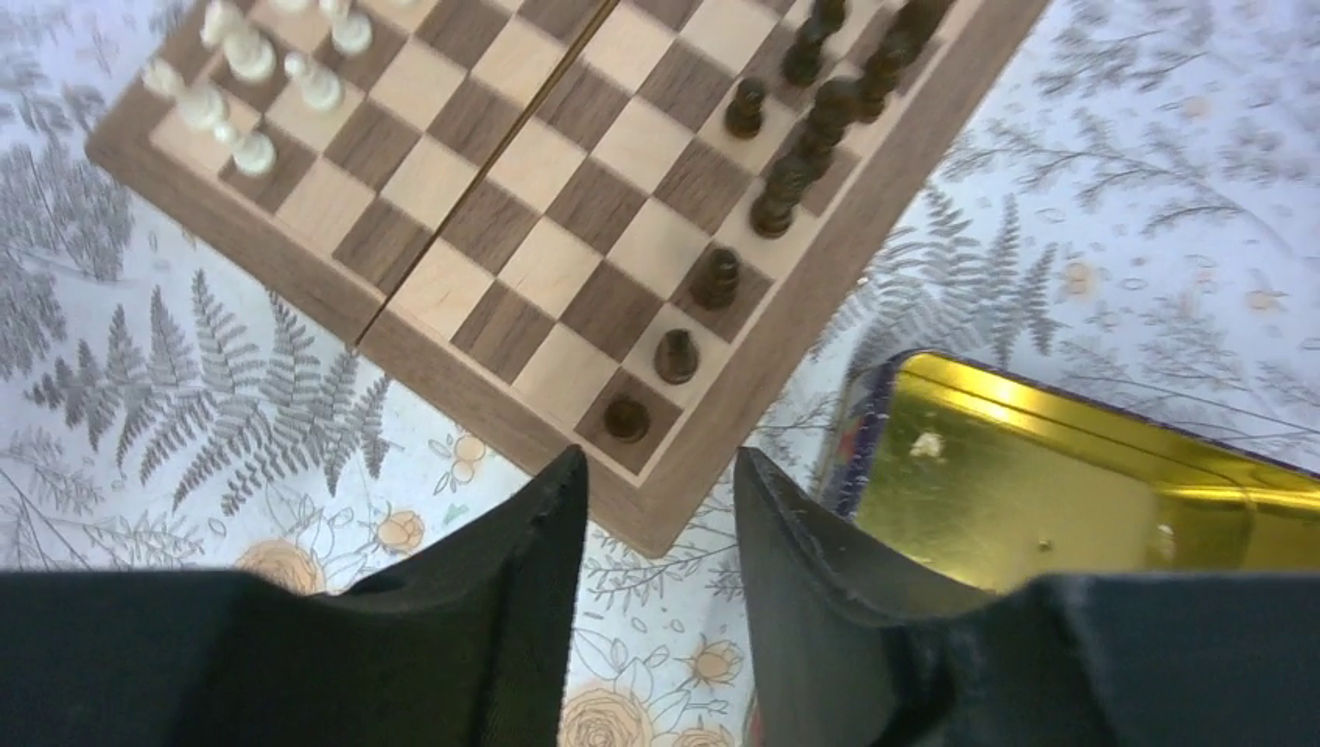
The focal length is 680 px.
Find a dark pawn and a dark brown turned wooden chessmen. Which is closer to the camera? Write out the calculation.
Dark pawn: at (744, 115), depth ≈ 25.5 cm
Dark brown turned wooden chessmen: at (676, 350), depth ≈ 22.2 cm
Comparison: 22.2 < 25.5
Closer: dark brown turned wooden chessmen
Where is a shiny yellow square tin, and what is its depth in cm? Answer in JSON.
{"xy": [1011, 481], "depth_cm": 27.3}
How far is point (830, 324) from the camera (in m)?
0.285
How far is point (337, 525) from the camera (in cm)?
27.8
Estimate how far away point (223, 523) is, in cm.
27.8
